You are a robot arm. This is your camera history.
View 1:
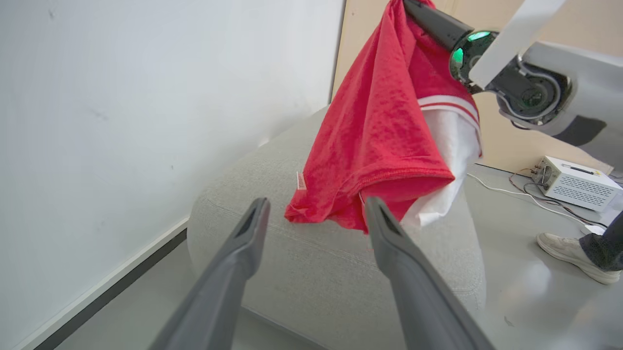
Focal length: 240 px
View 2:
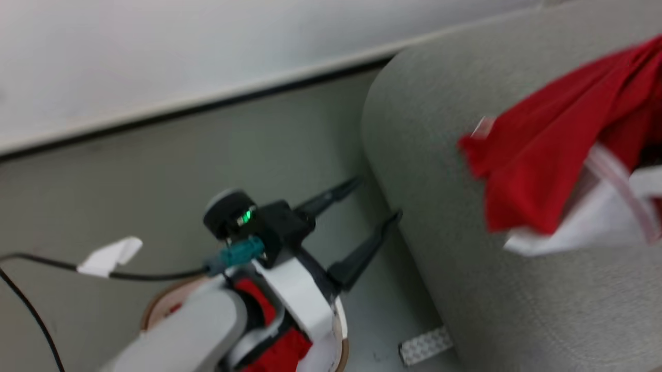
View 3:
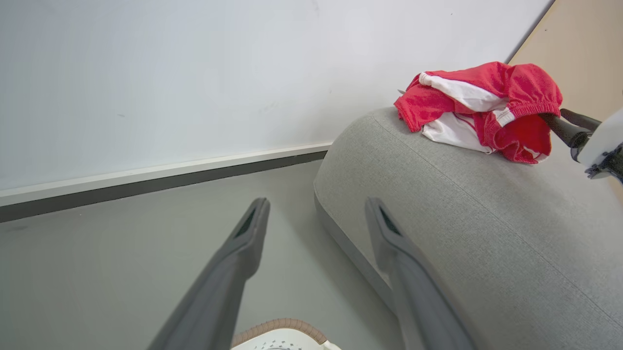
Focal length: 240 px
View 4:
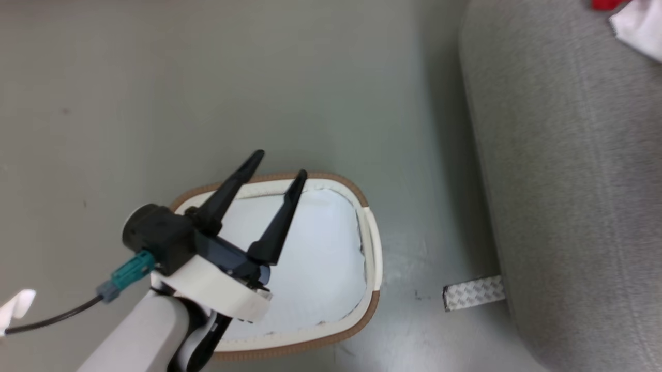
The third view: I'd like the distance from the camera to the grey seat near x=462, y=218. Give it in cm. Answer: 34.5cm.
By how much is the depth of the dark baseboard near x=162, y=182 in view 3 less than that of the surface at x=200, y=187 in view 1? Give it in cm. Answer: 22.4cm.
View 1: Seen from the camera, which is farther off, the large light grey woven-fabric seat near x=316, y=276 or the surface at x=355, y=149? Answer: The large light grey woven-fabric seat near x=316, y=276.
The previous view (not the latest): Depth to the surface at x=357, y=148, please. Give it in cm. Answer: 45.7cm.
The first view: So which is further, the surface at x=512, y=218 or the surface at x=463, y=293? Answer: The surface at x=512, y=218.
